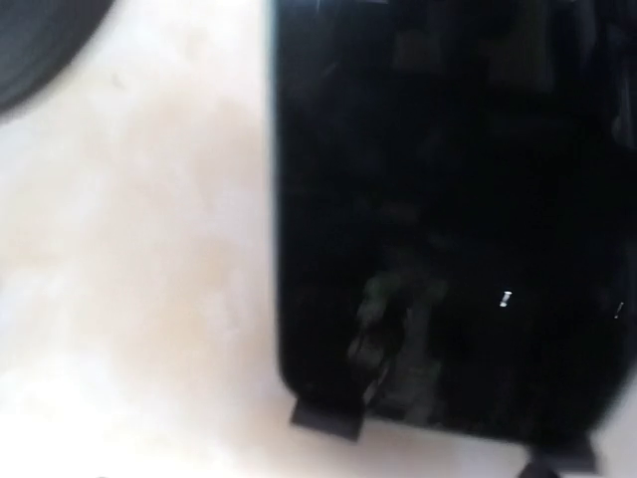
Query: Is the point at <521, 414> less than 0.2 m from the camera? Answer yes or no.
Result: Yes
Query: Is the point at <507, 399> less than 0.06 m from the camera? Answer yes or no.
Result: No
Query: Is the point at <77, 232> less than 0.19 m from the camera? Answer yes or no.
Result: Yes
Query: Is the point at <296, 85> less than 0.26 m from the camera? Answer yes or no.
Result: Yes
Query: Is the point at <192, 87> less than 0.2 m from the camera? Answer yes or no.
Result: Yes
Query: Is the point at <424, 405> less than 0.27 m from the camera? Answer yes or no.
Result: Yes
